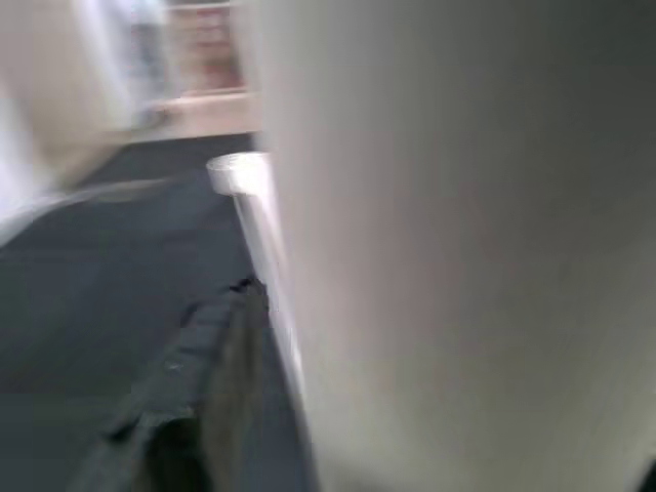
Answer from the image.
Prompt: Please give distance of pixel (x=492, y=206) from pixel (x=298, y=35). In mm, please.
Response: 40 mm

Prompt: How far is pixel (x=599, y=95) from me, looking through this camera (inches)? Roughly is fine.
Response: 2 in

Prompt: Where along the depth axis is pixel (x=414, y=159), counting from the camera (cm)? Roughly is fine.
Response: 6 cm

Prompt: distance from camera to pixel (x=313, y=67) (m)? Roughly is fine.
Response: 0.06 m

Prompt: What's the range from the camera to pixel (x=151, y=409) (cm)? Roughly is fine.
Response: 6 cm

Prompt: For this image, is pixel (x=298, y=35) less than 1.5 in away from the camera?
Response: Nope

